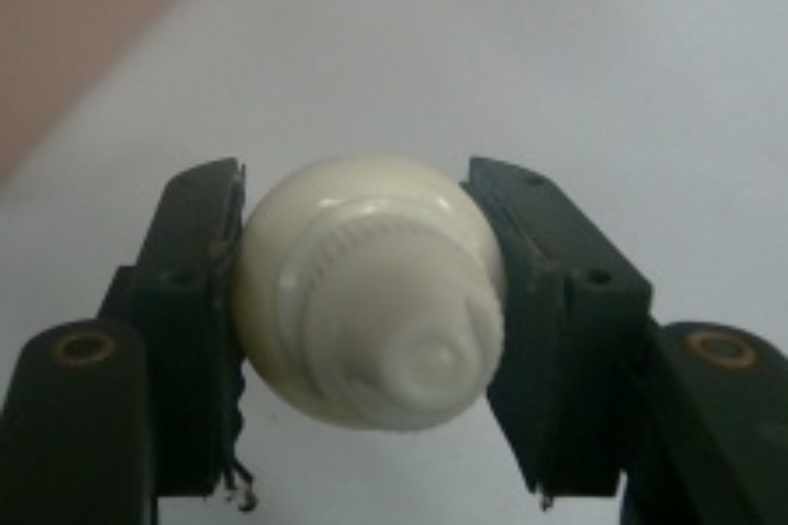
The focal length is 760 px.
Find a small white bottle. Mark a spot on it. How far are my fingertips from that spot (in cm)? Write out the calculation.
Where the fingertips would meet: pixel (349, 222), depth ≈ 11.2 cm
Small white bottle: pixel (369, 285), depth ≈ 7.7 cm
Forward = object depth - fingertip depth = 7.7 - 11.2 = -3.5 cm
Right of the fingertips ≈ -0.1 cm
Down from the fingertips ≈ 0.4 cm
Distance = √(forward² + right² + down²) = √((-3.5)² + (-0.1)² + 0.4²) = 3.5 cm
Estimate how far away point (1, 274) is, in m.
0.190
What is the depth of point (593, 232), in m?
0.086
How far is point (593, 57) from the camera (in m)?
0.200
